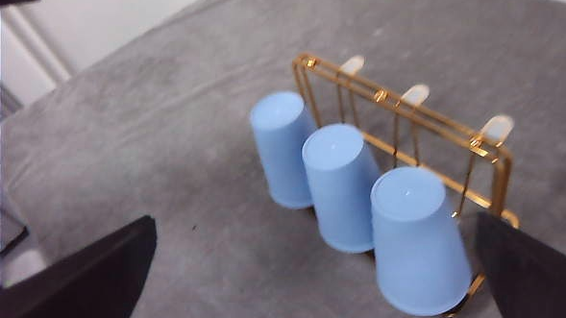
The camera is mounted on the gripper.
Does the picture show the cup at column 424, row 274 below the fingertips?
yes
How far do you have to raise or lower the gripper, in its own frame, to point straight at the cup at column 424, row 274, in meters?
down 0.159
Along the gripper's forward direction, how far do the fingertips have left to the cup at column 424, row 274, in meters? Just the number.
0.168
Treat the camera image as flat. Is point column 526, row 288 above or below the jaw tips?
below
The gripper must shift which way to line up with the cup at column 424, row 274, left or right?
right
